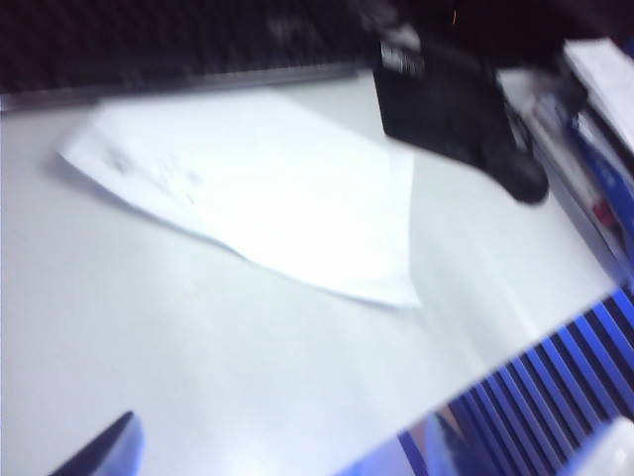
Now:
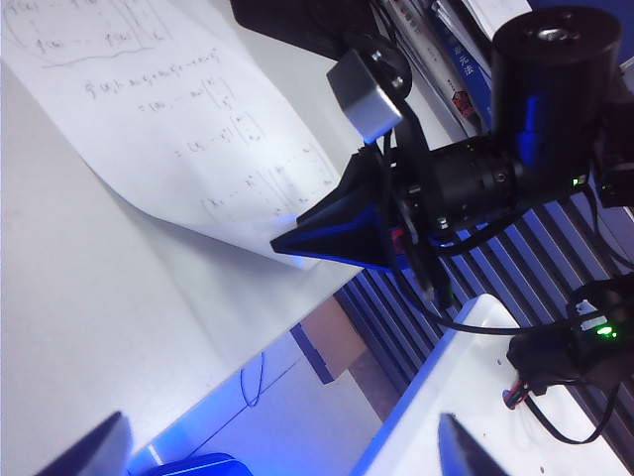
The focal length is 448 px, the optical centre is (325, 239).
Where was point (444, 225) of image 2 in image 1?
moved
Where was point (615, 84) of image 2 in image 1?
moved
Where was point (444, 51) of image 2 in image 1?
[584, 161]
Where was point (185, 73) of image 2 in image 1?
[340, 177]
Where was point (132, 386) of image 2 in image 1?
[272, 452]
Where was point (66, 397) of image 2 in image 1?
[220, 451]
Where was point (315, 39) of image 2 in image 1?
[453, 147]
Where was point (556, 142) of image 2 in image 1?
moved
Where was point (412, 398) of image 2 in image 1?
out of view
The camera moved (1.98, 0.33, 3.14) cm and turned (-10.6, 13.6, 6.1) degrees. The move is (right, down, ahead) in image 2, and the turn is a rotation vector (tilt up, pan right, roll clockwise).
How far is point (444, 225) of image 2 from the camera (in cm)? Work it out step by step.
Same point in image 1: it moved, so can't triangulate
Depth by eye: about 26.8 cm
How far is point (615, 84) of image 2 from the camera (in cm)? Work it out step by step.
Same point in image 1: it moved, so can't triangulate
Depth by eye: about 23.4 cm
